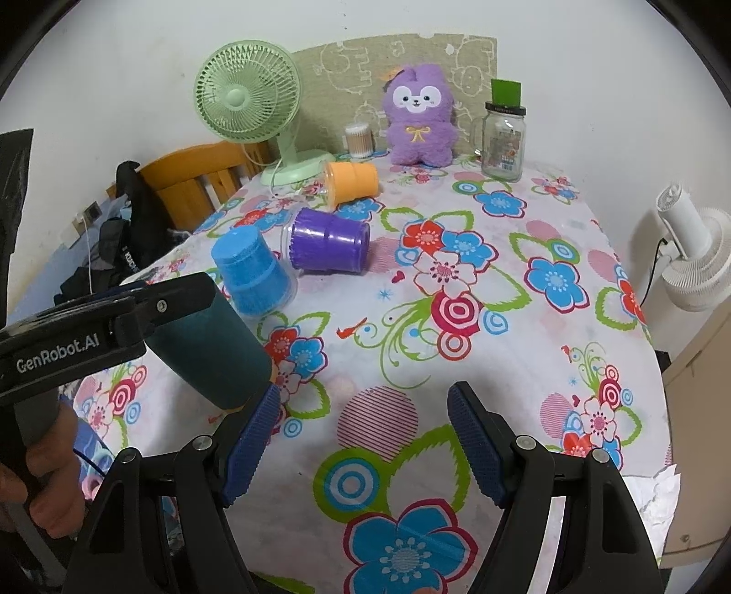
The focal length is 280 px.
What depth does the camera see the spot at pixel (272,278) at?
264 mm.

How far into the scene is the spot at pixel (352,197), counting from the camera?
395 mm.

How far into the scene is the spot at pixel (477,142), counting from the camera?
494 mm.

